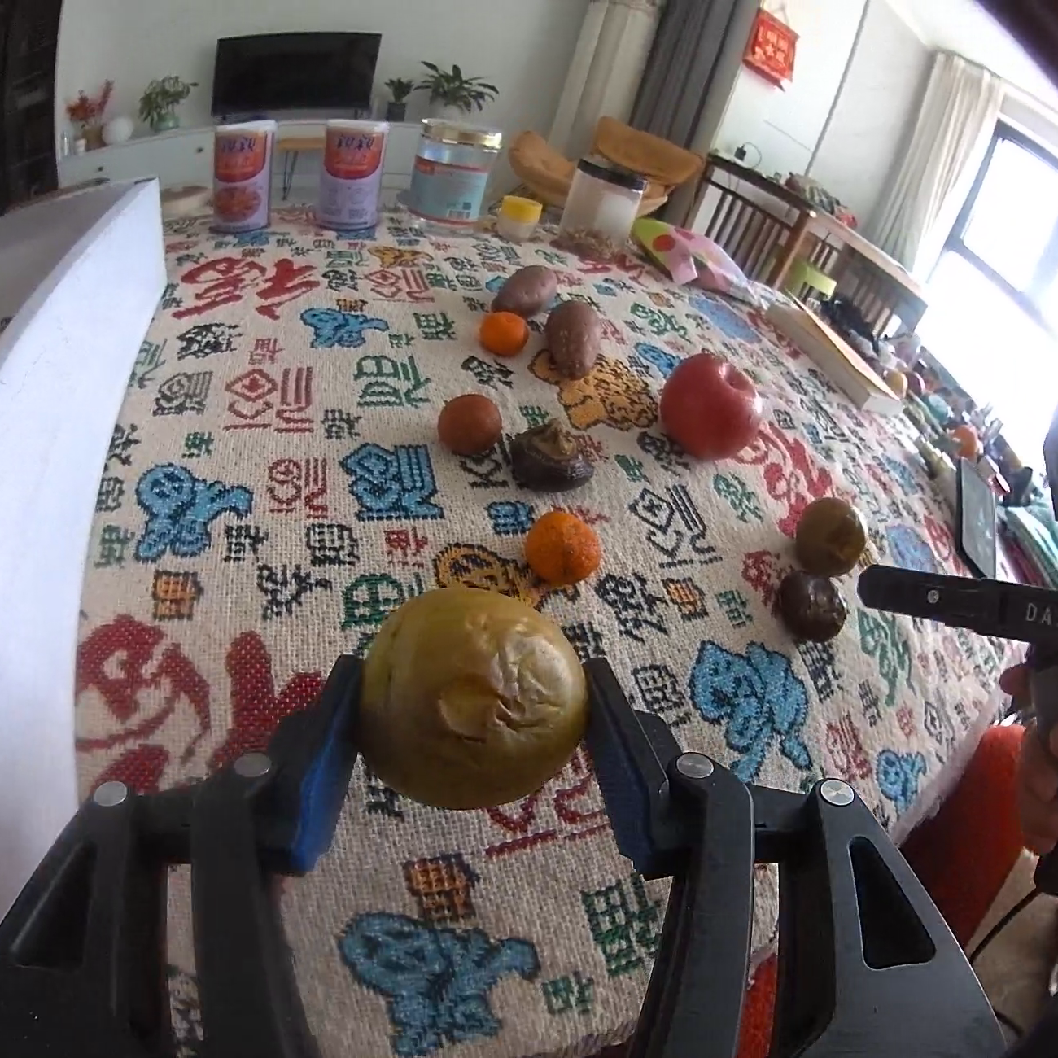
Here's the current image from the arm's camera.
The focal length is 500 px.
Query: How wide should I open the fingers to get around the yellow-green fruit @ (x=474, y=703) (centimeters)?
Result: 4.7 cm.
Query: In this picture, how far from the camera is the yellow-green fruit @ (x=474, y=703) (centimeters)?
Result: 8.7 cm.
